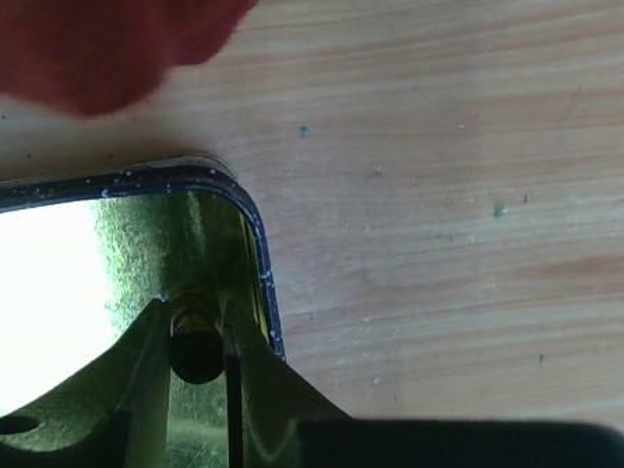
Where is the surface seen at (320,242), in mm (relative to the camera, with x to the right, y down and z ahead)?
(2, 3, 184)

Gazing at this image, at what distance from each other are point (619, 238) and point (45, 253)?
17.9 centimetres

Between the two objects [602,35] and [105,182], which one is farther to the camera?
[602,35]

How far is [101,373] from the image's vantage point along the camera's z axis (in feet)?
0.302

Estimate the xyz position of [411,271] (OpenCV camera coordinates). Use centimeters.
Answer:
(3.0, 1.2, 19.3)

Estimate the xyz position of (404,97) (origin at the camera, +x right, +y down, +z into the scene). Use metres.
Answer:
(0.026, -0.040, 0.181)

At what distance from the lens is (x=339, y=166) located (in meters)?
0.181

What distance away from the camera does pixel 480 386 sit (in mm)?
207

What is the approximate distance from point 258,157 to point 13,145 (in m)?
0.069

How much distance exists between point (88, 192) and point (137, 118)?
2.6cm

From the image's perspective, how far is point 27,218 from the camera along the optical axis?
0.157 metres

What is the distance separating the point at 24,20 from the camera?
0.483 ft

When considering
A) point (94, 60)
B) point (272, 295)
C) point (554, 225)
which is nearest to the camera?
point (94, 60)

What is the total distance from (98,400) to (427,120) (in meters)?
0.134

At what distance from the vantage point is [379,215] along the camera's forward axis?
187mm

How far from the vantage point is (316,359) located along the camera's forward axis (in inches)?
7.53

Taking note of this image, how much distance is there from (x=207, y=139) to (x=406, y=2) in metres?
0.069

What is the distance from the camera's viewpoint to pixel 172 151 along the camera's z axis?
0.168 meters

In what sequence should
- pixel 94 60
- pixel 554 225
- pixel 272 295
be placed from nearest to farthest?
1. pixel 94 60
2. pixel 272 295
3. pixel 554 225

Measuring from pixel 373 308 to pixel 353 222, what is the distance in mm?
28

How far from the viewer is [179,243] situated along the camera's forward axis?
0.549 feet

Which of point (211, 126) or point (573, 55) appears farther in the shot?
point (573, 55)

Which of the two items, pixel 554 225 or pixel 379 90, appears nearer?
pixel 379 90
